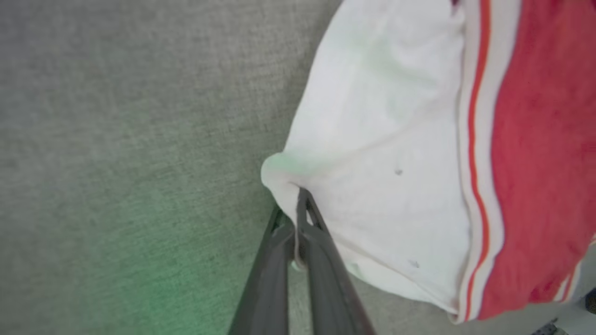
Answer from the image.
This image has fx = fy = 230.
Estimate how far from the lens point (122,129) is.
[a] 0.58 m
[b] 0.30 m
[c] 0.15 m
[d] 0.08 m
[d] 0.08 m
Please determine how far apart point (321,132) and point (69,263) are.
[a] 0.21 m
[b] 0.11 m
[b] 0.11 m
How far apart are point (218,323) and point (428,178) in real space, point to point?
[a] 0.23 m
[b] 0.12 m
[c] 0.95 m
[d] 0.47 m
[b] 0.12 m
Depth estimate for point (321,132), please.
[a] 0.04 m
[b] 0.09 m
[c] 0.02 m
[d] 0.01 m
[b] 0.09 m
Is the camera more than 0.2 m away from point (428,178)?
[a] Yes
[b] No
[b] No
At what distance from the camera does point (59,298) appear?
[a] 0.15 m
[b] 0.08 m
[b] 0.08 m
